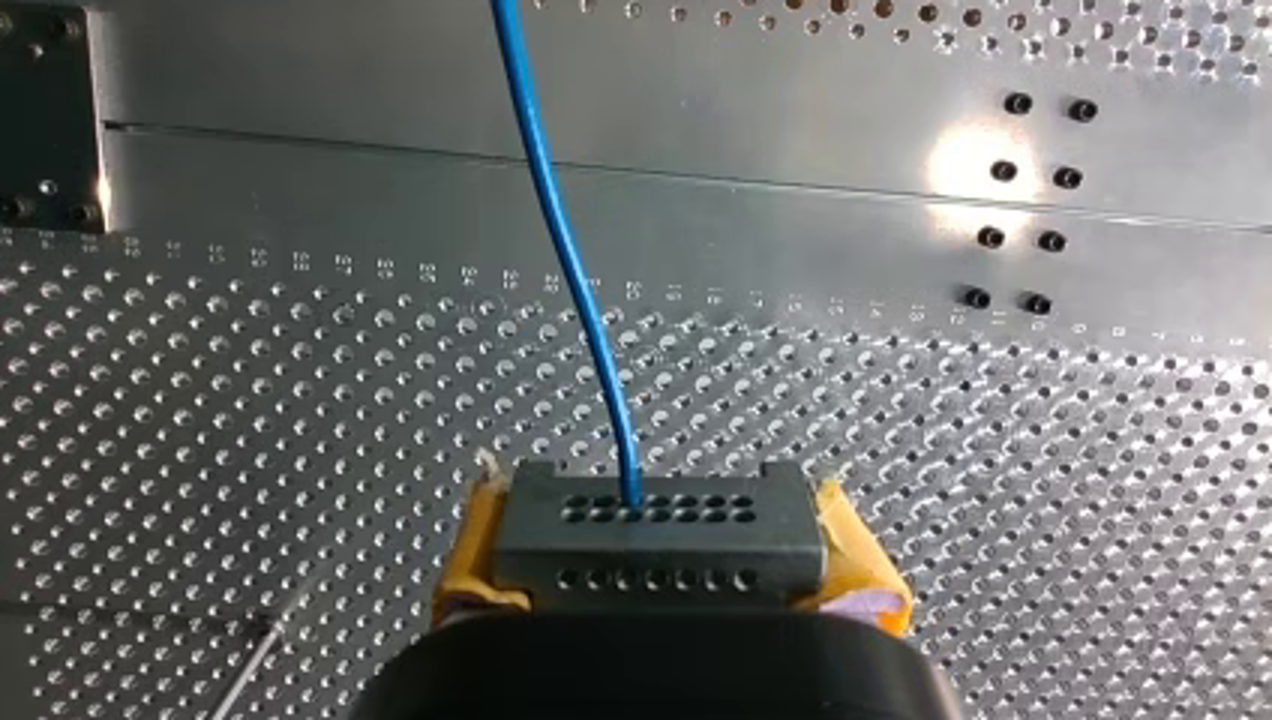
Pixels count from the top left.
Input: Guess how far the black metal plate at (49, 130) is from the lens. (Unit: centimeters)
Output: The camera sees the black metal plate at (49, 130) at a depth of 41.1 centimetres.
